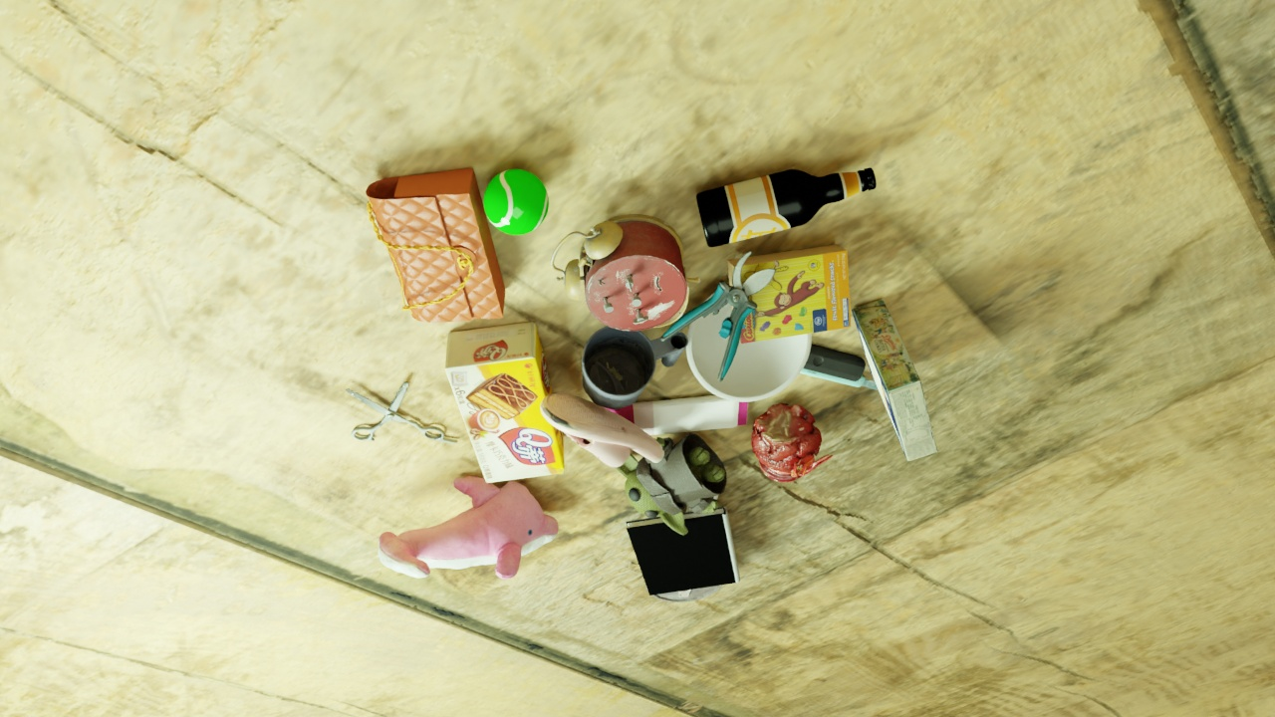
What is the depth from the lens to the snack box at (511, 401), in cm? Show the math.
Edge pixels: (486, 326), (520, 479)
Physical span parallel to the image plane ≈ 19.8 cm
Apparent span = √((520 − 486)² + (479 − 326)²) = 157 px
Focal length ≈ 910 px
Distance = focal length × physical span / apparent span = 910 × 19.8 / 157 = 114.8 cm
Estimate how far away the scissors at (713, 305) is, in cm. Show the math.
Edge pixels: (749, 252), (719, 380)
Physical span parallel to the image plane ≈ 14.5 cm
Apparent span = √((749 − 719)² + (380 − 252)²) = 131 px
Distance = focal length × physical span / apparent span = 910 × 14.5 / 131 = 100.7 cm
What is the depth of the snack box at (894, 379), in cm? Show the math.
Edge pixels: (864, 302), (927, 455)
Physical span parallel to the image plane ≈ 20.1 cm
Apparent span = √((927 − 864)² + (455 − 302)²) = 165 px
Distance = focal length × physical span / apparent span = 910 × 20.1 / 165 = 110.9 cm
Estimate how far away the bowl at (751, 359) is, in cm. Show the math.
Edge pixels: (685, 353), (809, 353)
Physical span parallel to the image plane ≈ 14.8 cm
Apparent span = 809 − 685 = 124 px
Distance = focal length × physical span / apparent span = 910 × 14.8 / 124 = 108.6 cm
